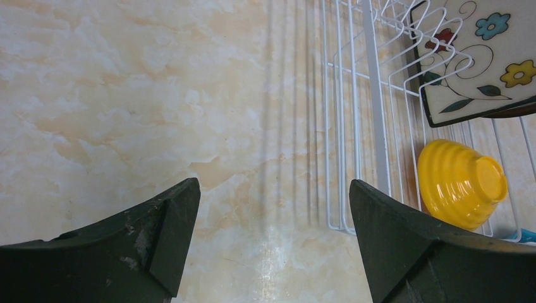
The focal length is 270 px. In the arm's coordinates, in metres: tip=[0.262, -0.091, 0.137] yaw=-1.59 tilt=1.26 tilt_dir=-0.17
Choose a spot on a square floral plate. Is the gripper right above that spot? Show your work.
Square floral plate: pixel (488, 88)
Spot straight below the gripper: (218, 214)
Error right in the image ≈ 0.298 m
Error up in the image ≈ 0.155 m
Image right, in the arm's axes = (cos(yaw), sin(yaw)) = (cos(-1.59), sin(-1.59)) = (-0.019, -1.000)
Image up, in the arm's axes = (-sin(yaw), cos(yaw)) = (1.000, -0.019)
Move = error right × image right + error up × image up = 0.298 × (-0.019, -1.000) + 0.155 × (1.000, -0.019) = (0.149, -0.301) m
Target = tip + move = (0.262, -0.091) + (0.149, -0.301) = (0.411, -0.392) m
Distance to move = √(0.149² + (-0.301)²) = 0.336 m
Lined up (within 0.02 m)? 0.336 ≥ 0.02, so no
